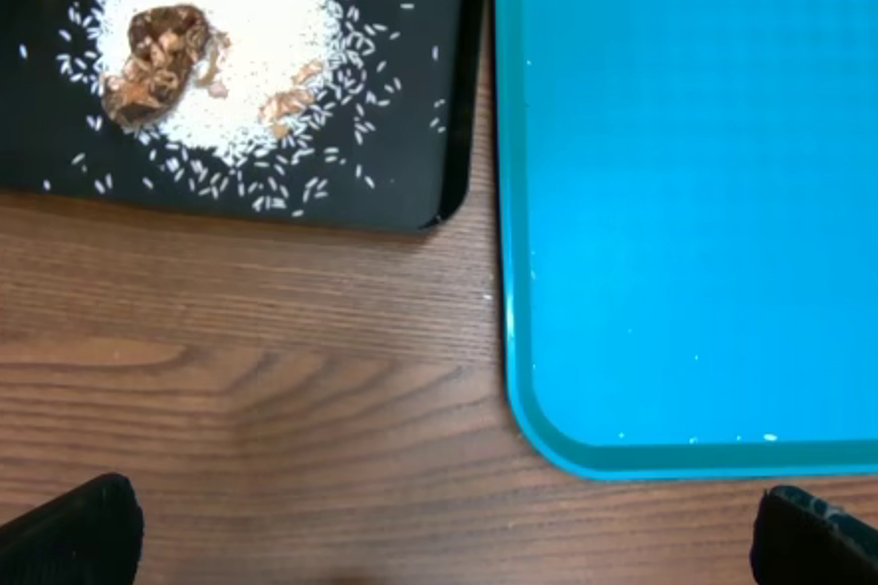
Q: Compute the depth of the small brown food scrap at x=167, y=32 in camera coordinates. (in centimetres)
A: 29.9 centimetres
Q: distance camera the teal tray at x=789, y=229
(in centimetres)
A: 34.2 centimetres
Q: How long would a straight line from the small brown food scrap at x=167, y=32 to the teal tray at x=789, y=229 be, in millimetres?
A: 328 millimetres
